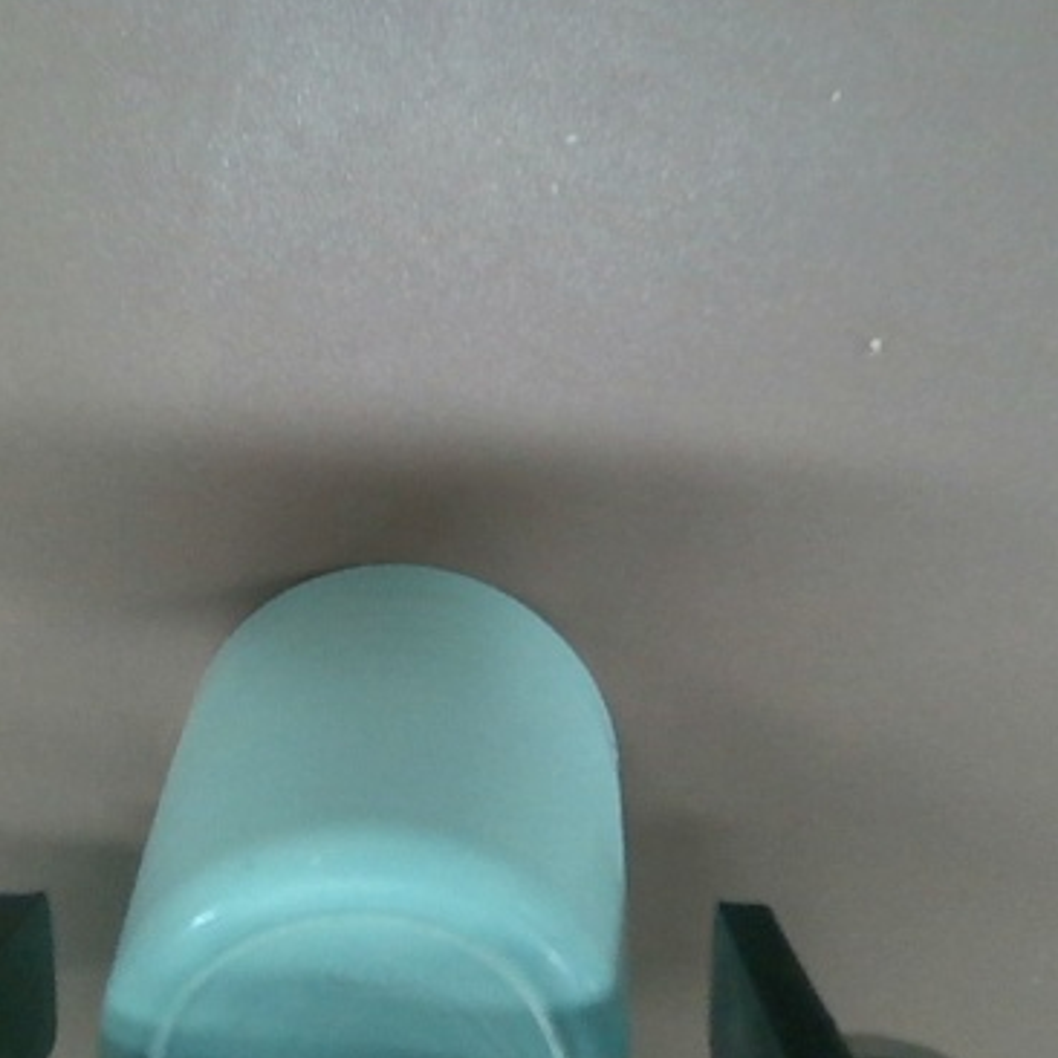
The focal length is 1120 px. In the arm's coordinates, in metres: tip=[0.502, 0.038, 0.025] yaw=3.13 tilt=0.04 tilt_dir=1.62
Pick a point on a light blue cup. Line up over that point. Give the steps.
Light blue cup: pixel (365, 1016)
Where the gripper would land: (393, 929)
Offset right in the image ≈ 0.001 m
Offset up in the image ≈ 0.019 m, ignoring height (the point only appears below the landing spot because of the viewpoint)
Image right, in the arm's axes = (cos(yaw), sin(yaw)) = (cos(3.13), sin(3.13)) = (-1.000, 0.012)
Image up, in the arm's axes = (-sin(yaw), cos(yaw)) = (-0.012, -1.000)
Move = offset right · image right + offset up · image up = 0.001 · (-1.000, 0.012) + 0.019 · (-0.012, -1.000) = (-0.001, -0.019) m
Target = tip + move = (0.502, 0.038) + (-0.001, -0.019) = (0.501, 0.019) m
Length of the move = √((-0.001)² + (-0.019)²) = 0.019 m
Already lined up (within 0.02 m)? 0.019 < 0.02, so yes
